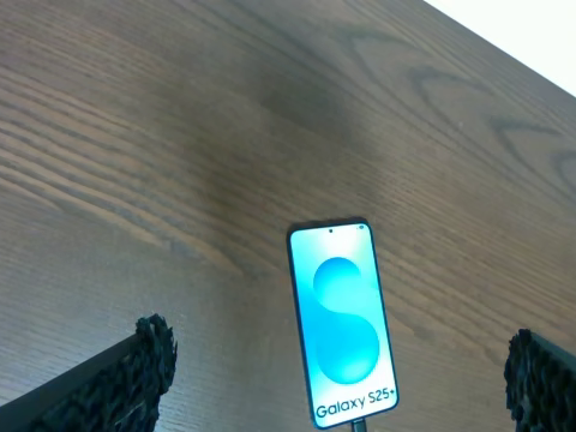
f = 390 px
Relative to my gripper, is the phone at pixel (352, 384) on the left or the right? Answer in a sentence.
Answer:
That's right.
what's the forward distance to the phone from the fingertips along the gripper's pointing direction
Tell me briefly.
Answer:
Roughly 14.9cm.
